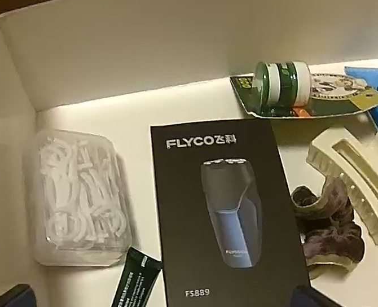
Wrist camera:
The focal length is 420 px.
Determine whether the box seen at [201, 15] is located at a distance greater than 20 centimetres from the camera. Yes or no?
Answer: yes
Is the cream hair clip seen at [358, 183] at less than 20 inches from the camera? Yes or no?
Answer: yes
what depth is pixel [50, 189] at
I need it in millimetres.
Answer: Estimated at 248 millimetres.
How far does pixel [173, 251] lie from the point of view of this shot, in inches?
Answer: Looks like 8.7 inches.
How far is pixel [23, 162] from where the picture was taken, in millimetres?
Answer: It's 253 millimetres away.
